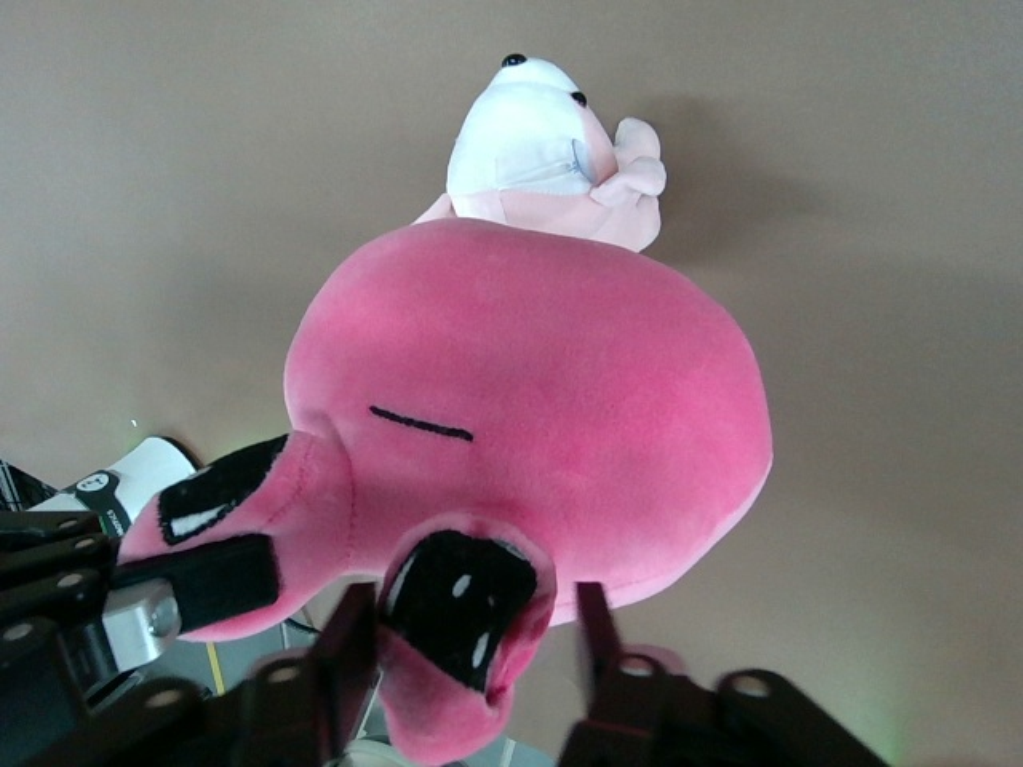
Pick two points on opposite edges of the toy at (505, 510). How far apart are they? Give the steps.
Physical span ~ 12.9 cm
Endpoints: (293, 341), (622, 603)
Apparent span = sqrt((622 - 293)**2 + (603 - 341)**2) = 421 px
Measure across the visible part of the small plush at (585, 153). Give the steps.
Physical span ~ 11.7 cm
Endpoints: (458, 136), (662, 164)
Apparent span = sqrt((662 - 458)**2 + (164 - 136)**2) = 206 px
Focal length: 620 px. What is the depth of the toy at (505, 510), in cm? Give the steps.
Depth = focal length * physical span / apparent span = 620 * 12.9 / 421 = 19.0 cm
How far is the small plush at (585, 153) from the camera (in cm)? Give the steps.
Depth = focal length * physical span / apparent span = 620 * 11.7 / 206 = 35.2 cm
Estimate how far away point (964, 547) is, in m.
0.469
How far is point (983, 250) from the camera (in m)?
0.394
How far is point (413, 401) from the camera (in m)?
0.179
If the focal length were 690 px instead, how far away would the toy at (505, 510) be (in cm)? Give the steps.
Depth = focal length * physical span / apparent span = 690 * 12.9 / 421 = 21.1 cm
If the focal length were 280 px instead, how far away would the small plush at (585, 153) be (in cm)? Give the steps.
Depth = focal length * physical span / apparent span = 280 * 11.7 / 206 = 15.9 cm
